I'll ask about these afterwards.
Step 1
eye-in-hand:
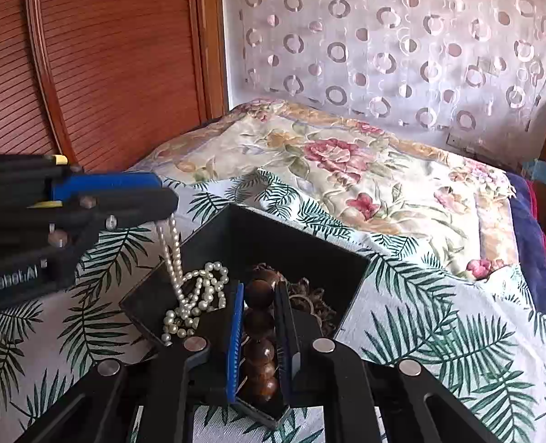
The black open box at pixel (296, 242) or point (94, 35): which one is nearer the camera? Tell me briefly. The black open box at pixel (296, 242).
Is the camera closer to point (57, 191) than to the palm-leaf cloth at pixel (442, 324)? yes
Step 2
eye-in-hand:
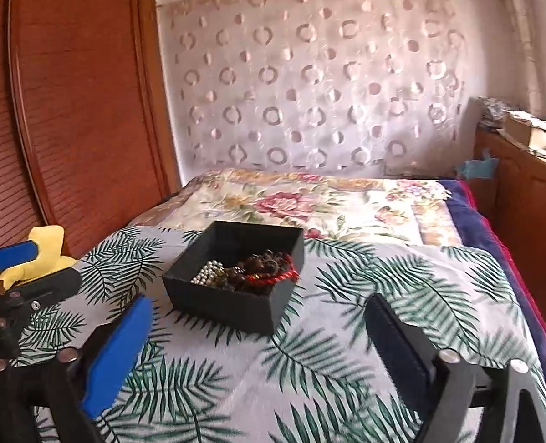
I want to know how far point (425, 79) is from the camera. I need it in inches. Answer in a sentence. The camera is 62.9 inches from point (425, 79).
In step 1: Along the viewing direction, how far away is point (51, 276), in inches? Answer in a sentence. It's 2.5 inches away.
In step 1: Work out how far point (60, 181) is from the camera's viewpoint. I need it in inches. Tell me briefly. Approximately 4.1 inches.
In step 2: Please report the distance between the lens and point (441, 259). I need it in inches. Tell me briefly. Maybe 13.4 inches.
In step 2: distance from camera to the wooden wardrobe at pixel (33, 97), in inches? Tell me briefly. 23.9 inches, roughly.
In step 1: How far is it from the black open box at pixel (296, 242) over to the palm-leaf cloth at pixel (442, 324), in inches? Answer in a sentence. It's about 6.0 inches.
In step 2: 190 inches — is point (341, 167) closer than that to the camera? yes
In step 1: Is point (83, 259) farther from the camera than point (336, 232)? no
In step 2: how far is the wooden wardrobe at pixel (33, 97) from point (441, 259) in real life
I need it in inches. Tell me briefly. 45.8 inches or so.
